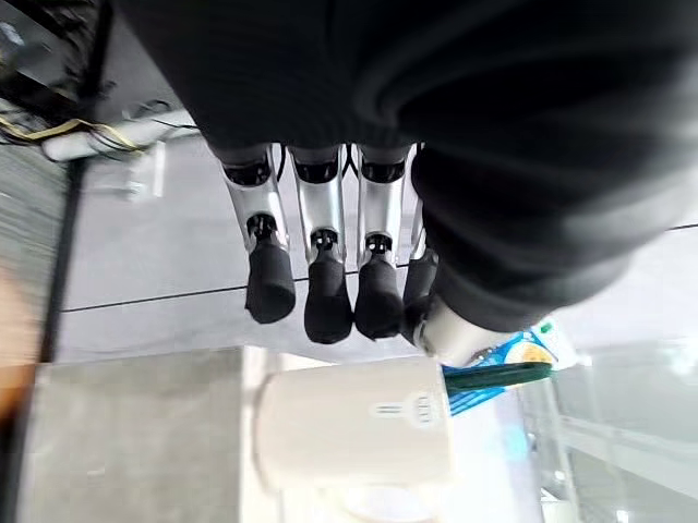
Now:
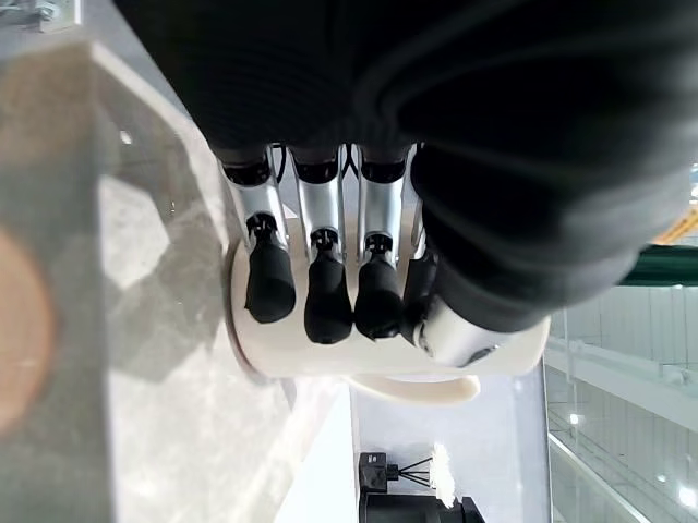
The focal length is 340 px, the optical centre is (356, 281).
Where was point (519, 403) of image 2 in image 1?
[521, 491]
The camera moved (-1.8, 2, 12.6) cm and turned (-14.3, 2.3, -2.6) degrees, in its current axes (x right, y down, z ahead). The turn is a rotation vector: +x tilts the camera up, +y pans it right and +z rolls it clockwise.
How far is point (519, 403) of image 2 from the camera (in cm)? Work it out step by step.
Match in image 1: (521, 491)
Lens distortion: small
Without the rotation = (521, 491) rotated by (14.3, -2.3, 2.6) degrees = (481, 391)
Parallax in x = 481 - 519 = -38 px
Pixels from centre = 481 - 356 = 125 px
Depth = (focal length * move right - pixels from centre * move ahead) / parallax = (340 * (-1.8) - 125 * 12.6) / (-38) = (-612 - 1575) / (-38) = -2187 / (-38) = 57.6 cm
